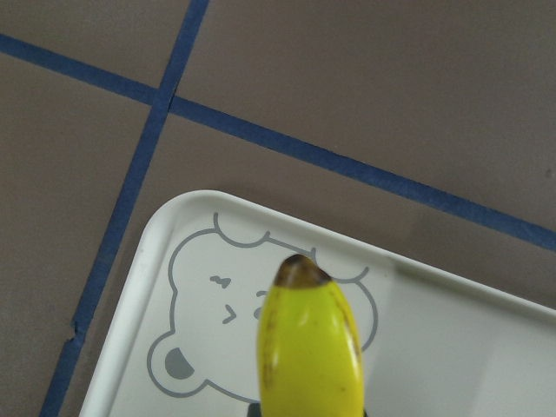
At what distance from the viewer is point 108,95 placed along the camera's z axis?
0.222 meters

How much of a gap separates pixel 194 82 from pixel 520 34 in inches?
6.93

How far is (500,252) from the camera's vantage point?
0.210 metres

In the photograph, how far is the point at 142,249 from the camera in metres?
0.208

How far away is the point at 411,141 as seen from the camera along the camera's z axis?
0.701ft

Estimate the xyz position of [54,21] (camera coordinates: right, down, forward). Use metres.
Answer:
(-0.126, -0.106, 0.225)

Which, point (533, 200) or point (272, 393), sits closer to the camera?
point (272, 393)

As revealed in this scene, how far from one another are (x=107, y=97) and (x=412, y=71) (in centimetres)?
16.6

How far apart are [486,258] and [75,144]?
0.229m

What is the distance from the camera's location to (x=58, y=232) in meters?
0.221

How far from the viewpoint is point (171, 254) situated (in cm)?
21.5

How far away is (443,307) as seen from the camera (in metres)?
0.208

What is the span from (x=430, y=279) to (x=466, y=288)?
1.8 cm

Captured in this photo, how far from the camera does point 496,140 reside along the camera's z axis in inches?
8.34

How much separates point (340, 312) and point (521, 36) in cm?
18.1

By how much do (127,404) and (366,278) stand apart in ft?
0.468

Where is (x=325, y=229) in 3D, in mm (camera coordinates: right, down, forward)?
(24, 10, 206)

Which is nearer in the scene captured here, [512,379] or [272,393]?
[272,393]

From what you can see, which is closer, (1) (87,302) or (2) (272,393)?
(2) (272,393)

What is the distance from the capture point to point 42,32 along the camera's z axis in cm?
22.5

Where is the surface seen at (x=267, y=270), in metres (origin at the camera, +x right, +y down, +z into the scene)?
(-0.006, 0.032, 0.213)
